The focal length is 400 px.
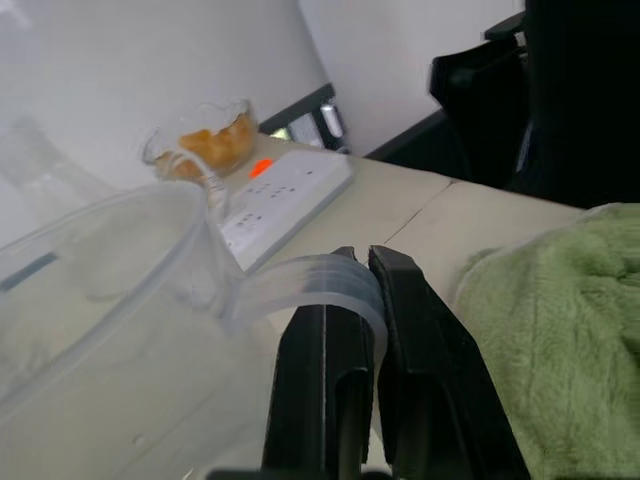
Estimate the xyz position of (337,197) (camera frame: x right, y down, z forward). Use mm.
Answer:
(20, -40, 381)

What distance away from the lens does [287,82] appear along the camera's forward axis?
2.637ft

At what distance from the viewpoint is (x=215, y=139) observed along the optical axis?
50.7cm

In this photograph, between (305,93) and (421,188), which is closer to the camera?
(421,188)

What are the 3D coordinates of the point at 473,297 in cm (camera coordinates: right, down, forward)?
(7.2, 2.7, 18.0)

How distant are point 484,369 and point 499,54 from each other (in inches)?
33.35

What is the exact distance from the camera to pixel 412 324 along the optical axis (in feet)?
0.211

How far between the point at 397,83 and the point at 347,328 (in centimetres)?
87.6

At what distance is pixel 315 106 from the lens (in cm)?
83.4

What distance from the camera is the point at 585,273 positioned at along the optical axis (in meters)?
0.156

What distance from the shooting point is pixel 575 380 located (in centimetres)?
13.1

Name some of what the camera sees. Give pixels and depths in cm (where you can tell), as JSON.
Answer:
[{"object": "green cloth", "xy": [560, 331], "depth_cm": 14.1}, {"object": "clear plastic jug", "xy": [111, 301]}]

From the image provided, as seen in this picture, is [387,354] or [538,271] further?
[538,271]

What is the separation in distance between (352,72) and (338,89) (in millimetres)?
45

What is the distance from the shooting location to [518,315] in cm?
15.4

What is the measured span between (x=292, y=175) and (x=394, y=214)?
0.398 ft

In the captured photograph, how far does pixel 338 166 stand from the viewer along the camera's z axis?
37.2 cm

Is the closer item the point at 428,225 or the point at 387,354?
the point at 387,354
